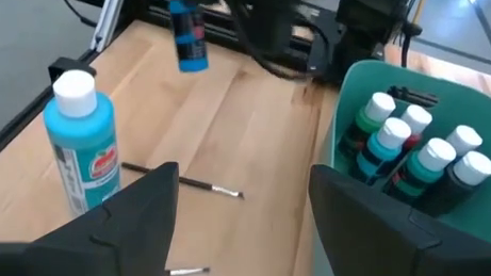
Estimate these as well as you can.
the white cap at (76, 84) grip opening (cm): 2.6
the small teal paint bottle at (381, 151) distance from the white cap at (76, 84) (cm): 30.0
